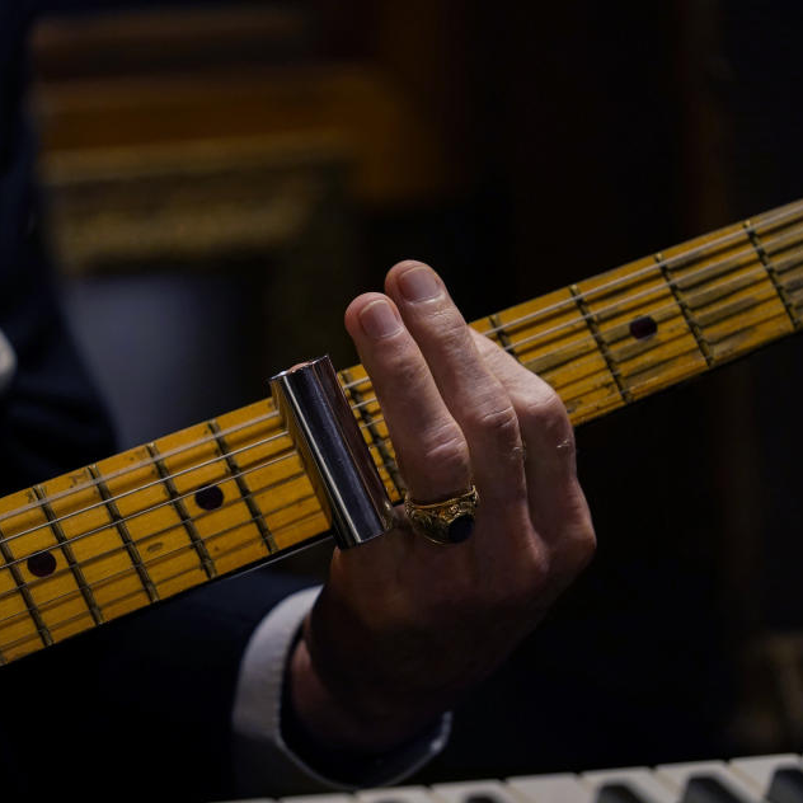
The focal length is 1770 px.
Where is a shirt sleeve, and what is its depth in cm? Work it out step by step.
Pixel: (266, 719)
Opposite edges: (243, 661), (370, 785)
Apparent size = sqrt((370 - 243)^2 + (785 - 661)^2) = 177 px
Physical size ≈ 7.2 cm
Depth = focal length * physical size / apparent size = 1770 * 7.2 / 177 = 72.0 cm
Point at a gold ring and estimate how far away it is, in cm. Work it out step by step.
Pixel: (445, 517)
Opposite edges: (411, 522), (473, 513)
Apparent size = sqrt((473 - 411)^2 + (522 - 513)^2) = 63 px
Physical size ≈ 2.0 cm
Depth = focal length * physical size / apparent size = 1770 * 2.0 / 63 = 56.2 cm
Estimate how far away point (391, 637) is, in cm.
62.4
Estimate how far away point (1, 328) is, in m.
0.86
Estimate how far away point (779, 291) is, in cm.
58.3
